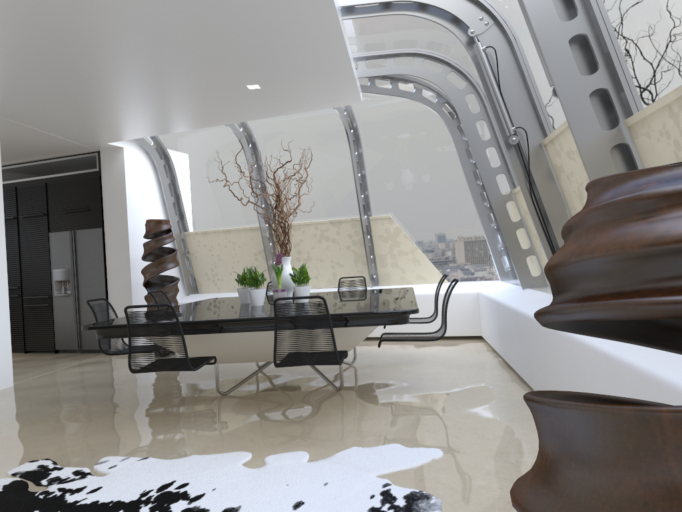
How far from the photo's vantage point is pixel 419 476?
3022mm

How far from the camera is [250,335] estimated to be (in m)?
4.58

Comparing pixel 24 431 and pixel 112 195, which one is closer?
pixel 24 431

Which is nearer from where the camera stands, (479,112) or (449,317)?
(479,112)

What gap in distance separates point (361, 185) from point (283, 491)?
18.9 feet

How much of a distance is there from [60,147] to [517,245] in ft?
20.2

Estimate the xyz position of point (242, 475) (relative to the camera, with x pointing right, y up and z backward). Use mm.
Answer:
(-527, -1173, -3167)

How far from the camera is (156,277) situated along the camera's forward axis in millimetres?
8145

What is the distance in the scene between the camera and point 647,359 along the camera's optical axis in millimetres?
2411

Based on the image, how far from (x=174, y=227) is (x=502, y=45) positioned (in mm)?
6166

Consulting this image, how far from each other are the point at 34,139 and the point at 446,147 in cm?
530

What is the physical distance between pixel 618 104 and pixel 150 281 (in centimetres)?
657

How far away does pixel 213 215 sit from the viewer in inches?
362

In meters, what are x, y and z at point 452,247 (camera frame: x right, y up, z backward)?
(1.54, 0.12, -8.13)

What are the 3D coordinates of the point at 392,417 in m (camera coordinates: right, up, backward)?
(0.36, -1.14, -4.16)

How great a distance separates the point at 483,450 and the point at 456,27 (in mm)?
3124

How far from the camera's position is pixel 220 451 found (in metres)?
3.63

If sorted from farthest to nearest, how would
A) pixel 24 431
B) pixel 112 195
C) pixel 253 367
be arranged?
pixel 112 195 → pixel 253 367 → pixel 24 431

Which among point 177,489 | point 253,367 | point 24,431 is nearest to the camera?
point 177,489

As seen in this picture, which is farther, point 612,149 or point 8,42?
point 8,42

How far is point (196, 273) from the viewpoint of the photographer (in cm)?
953

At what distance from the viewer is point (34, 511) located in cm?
284

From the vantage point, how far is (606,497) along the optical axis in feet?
2.49
